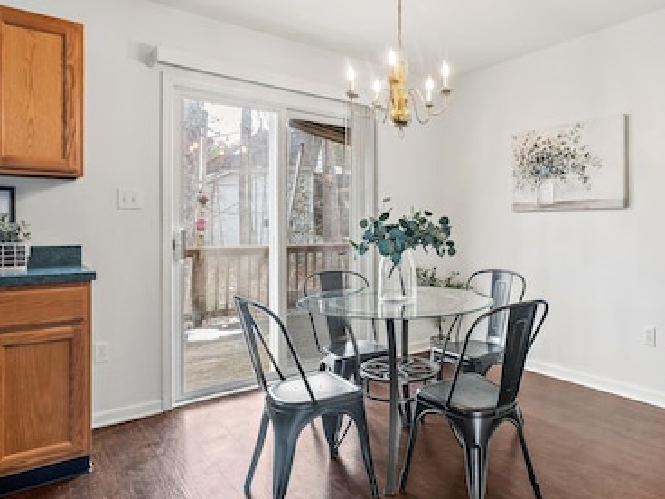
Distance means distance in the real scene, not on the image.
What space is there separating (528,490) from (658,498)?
0.56 metres

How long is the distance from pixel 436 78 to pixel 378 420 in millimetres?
3181

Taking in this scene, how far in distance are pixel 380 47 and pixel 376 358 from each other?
8.10 ft

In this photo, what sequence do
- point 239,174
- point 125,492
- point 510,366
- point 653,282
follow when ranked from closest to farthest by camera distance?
point 510,366 → point 125,492 → point 653,282 → point 239,174

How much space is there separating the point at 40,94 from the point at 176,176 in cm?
91

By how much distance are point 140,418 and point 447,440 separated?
1917mm

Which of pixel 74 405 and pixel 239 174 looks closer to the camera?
pixel 74 405

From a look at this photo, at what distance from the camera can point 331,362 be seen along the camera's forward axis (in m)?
2.94

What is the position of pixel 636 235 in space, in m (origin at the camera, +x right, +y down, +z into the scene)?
(2.11, -0.09, 3.13)

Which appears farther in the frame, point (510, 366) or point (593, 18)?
point (593, 18)

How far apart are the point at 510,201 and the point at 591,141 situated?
90 cm

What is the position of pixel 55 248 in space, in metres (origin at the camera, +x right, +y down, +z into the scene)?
(-1.47, -0.02, 3.04)

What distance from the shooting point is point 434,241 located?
256cm

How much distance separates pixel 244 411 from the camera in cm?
343

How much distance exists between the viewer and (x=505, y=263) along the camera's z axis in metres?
4.18

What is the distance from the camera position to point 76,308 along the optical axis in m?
2.64

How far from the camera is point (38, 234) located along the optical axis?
3106 millimetres

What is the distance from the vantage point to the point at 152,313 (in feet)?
11.4

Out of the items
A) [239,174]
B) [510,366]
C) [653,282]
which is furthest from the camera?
[239,174]

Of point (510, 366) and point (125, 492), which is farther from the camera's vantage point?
point (125, 492)

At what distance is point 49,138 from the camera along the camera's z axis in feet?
9.27

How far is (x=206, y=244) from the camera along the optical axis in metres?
3.71

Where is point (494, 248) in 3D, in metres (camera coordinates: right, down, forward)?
(1.47, -0.01, 4.28)
